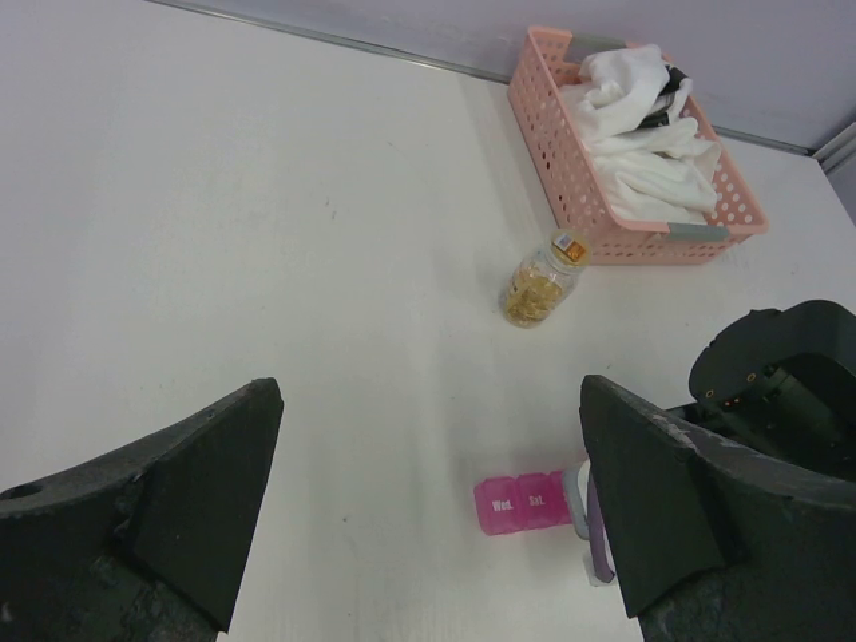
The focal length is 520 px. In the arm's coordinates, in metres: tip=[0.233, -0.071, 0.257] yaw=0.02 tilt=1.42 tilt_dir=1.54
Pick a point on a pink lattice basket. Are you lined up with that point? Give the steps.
Pink lattice basket: at (619, 241)
Spot straight below the gripper: (324, 527)
Gap right in the picture ≈ 0.254 m
Gap up in the picture ≈ 0.264 m
Picture right, in the arm's axes = (cos(yaw), sin(yaw)) = (cos(0.02), sin(0.02)) = (1.000, 0.020)
Picture up, in the arm's axes = (-sin(yaw), cos(yaw)) = (-0.020, 1.000)
Move = gap right × picture right + gap up × picture up = 0.254 × (1.000, 0.020) + 0.264 × (-0.020, 1.000) = (0.249, 0.269) m
Target = tip + move = (0.233, -0.071) + (0.249, 0.269) = (0.482, 0.198) m
Length of the move = √(0.249² + 0.269²) = 0.367 m
Lined up (within 0.02 m)? 0.367 ≥ 0.02, so no
